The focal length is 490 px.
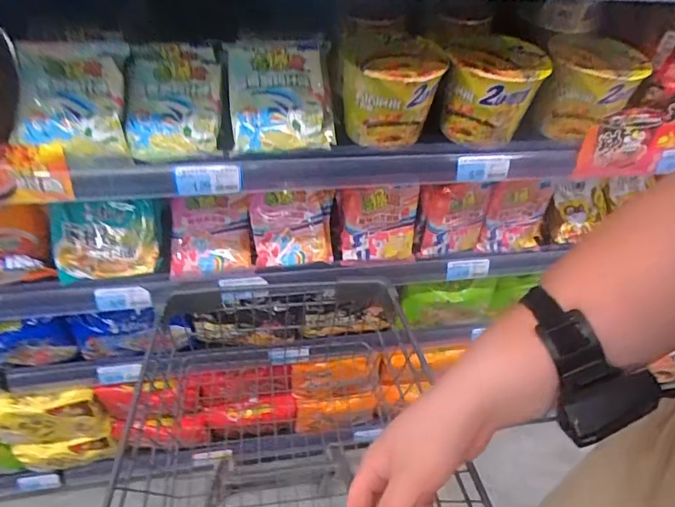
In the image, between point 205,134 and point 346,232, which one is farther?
point 346,232

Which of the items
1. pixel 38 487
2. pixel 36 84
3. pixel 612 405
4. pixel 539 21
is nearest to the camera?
pixel 612 405

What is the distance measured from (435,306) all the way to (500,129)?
0.39 m

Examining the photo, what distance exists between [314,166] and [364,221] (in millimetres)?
163

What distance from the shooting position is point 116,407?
0.98 m

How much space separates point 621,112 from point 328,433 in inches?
35.35

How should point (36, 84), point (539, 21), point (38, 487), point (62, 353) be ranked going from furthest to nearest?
point (38, 487) > point (62, 353) > point (539, 21) > point (36, 84)

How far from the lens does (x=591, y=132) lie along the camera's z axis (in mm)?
692

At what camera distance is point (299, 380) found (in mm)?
1027

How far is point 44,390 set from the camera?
91.5cm

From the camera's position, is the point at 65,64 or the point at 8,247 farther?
the point at 8,247

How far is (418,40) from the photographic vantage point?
63.3cm

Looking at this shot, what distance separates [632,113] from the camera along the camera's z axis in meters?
0.68

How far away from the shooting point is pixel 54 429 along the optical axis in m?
0.97

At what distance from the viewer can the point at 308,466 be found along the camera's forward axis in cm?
109.9

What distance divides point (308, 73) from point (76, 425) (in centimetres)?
82.1

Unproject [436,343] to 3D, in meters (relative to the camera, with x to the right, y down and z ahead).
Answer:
(0.210, 0.191, 1.044)

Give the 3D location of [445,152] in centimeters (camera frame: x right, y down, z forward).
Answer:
(14.9, -13.9, 67.9)

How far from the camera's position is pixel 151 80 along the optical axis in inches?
25.65

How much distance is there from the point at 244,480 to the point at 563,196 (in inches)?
34.82

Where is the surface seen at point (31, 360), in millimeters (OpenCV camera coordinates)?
(-536, 187, 862)

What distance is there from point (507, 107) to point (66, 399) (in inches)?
35.80
